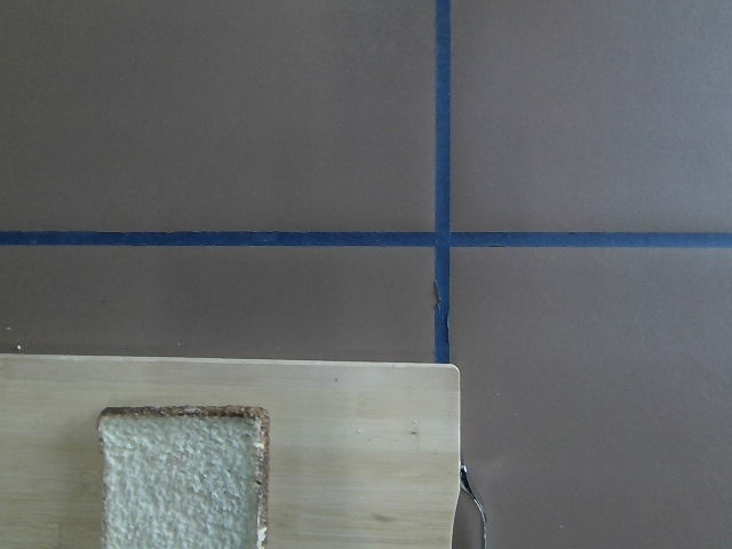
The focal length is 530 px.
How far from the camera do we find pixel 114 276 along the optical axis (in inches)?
14.78

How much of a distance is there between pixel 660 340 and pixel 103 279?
38.9 centimetres

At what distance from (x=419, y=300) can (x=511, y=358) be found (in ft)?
0.24

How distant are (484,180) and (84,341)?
304 millimetres

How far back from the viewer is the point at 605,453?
35.8 cm

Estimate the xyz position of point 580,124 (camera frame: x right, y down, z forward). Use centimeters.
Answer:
(14.7, -10.3, 36.6)

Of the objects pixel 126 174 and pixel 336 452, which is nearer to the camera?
pixel 336 452

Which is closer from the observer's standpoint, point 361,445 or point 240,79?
point 361,445

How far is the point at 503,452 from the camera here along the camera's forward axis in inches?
14.18

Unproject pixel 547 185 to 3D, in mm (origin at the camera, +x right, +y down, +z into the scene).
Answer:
(124, -60, 365)

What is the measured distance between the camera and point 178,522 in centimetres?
35.2

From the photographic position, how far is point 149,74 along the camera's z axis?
38.0 cm

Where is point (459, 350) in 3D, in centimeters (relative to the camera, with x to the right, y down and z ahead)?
(6.3, 5.4, 36.4)

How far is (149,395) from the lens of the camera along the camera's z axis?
0.36m

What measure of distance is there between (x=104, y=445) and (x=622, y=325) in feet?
1.18

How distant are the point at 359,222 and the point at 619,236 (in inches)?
7.02

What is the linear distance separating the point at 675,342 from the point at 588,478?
11.0cm

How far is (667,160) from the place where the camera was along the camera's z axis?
0.36 metres

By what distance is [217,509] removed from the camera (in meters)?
0.35

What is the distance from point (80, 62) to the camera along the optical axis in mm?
382

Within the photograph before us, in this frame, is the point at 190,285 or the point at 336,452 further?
the point at 190,285
